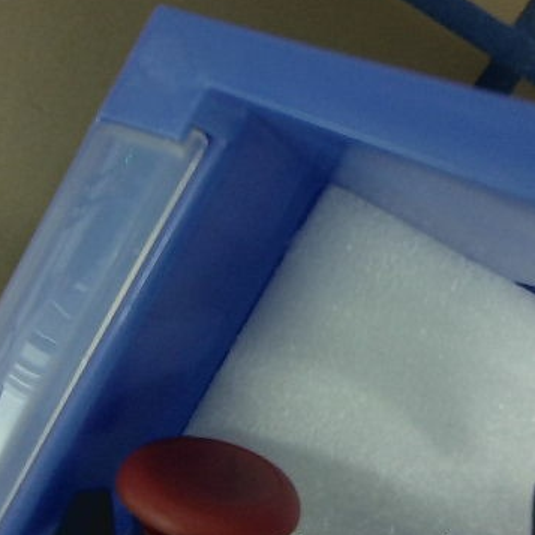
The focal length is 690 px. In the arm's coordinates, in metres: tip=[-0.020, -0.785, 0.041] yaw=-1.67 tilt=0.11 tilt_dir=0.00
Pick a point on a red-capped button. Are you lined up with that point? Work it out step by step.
Red-capped button: at (207, 499)
Where the gripper would land: (314, 488)
Offset right in the image ≈ -0.022 m
Offset up in the image ≈ 0.012 m
Image right, in the arm's axes = (cos(yaw), sin(yaw)) = (cos(-1.67), sin(-1.67)) = (-0.099, -0.995)
Image up, in the arm's axes = (-sin(yaw), cos(yaw)) = (0.995, -0.099)
Move = offset right * image right + offset up * image up = -0.022 * (-0.099, -0.995) + 0.012 * (0.995, -0.099) = (0.014, 0.021) m
Goal = tip + move = (-0.020, -0.785) + (0.014, 0.021) = (-0.006, -0.764) m
Distance to move = sqrt(0.014^2 + 0.021^2) = 0.025 m
Lined up (within 0.02 m)? 0.025 >= 0.02, so no
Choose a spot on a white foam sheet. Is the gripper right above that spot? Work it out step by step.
White foam sheet: at (414, 387)
Where the gripper would land: (314, 488)
Offset right in the image ≈ 0.026 m
Offset up in the image ≈ 0.025 m
Image right, in the arm's axes = (cos(yaw), sin(yaw)) = (cos(-1.67), sin(-1.67)) = (-0.099, -0.995)
Image up, in the arm's axes = (-sin(yaw), cos(yaw)) = (0.995, -0.099)
Move = offset right * image right + offset up * image up = 0.026 * (-0.099, -0.995) + 0.025 * (0.995, -0.099) = (0.022, -0.028) m
Goal = tip + move = (-0.020, -0.785) + (0.022, -0.028) = (0.002, -0.813) m
Distance to move = sqrt(0.022^2 + (-0.028)^2) = 0.036 m
Lined up (within 0.02 m)? 0.036 >= 0.02, so no
